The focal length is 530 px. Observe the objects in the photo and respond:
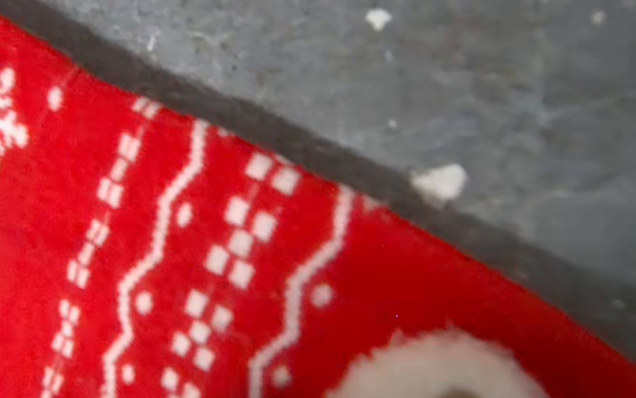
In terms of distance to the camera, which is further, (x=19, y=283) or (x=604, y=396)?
(x=19, y=283)

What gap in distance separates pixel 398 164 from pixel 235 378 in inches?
1.68

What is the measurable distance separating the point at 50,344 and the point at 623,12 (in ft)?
0.360

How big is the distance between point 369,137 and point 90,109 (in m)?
0.053

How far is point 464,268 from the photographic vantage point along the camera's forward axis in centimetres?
8.4

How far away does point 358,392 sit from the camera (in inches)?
3.33

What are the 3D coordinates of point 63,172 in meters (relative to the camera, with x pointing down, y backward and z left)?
(-0.005, -0.098, 0.051)

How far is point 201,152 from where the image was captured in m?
0.091

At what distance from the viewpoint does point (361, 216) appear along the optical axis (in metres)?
0.087

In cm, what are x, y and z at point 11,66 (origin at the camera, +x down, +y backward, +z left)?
(-2.6, -10.1, 6.5)

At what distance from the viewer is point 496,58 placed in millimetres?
87

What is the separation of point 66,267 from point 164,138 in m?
0.032

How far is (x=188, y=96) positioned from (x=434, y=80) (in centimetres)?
4.5

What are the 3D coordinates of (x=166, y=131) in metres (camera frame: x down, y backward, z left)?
(-0.012, -0.093, 0.028)

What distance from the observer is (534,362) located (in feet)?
0.268

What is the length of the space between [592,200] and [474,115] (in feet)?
0.064

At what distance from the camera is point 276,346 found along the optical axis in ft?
0.288

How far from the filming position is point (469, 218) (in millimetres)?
89

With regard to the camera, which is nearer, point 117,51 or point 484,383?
point 484,383

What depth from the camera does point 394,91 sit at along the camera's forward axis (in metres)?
0.091
